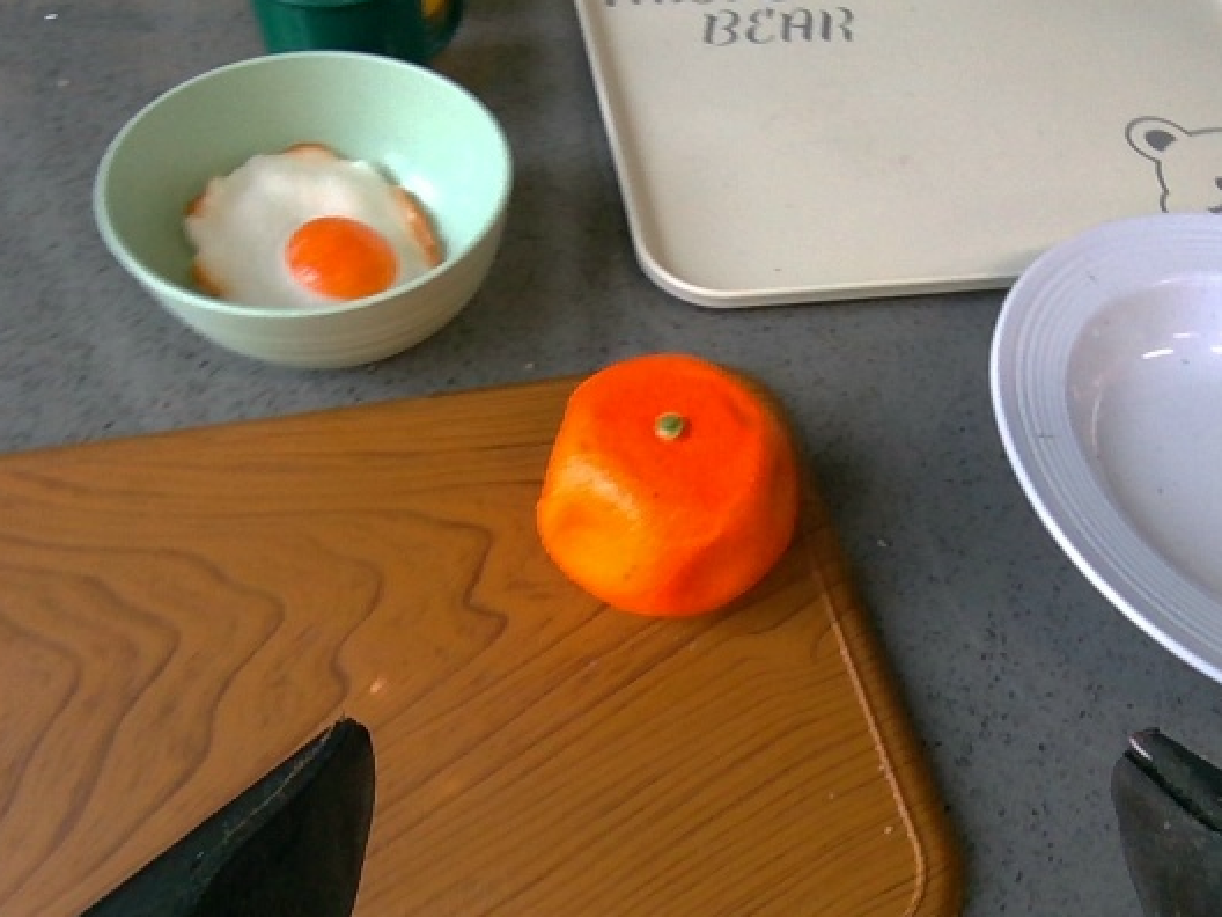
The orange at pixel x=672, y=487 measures 6.9 cm across.
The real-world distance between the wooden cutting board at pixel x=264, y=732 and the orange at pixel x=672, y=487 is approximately 12.7 cm.
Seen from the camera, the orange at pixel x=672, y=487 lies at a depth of 23.2 cm.
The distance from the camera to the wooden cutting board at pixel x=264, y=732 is 24.7 cm.
